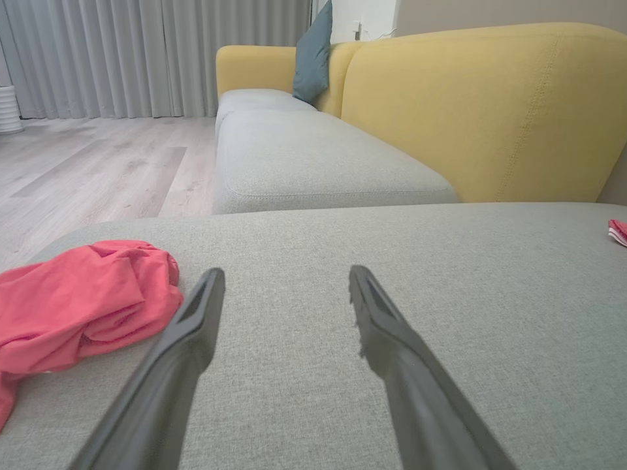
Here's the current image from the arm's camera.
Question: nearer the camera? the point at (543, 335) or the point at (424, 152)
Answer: The point at (543, 335), I think.

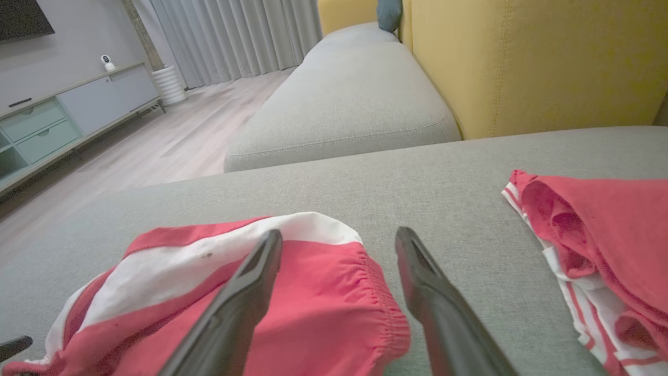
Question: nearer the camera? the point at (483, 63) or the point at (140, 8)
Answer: The point at (483, 63), I think.

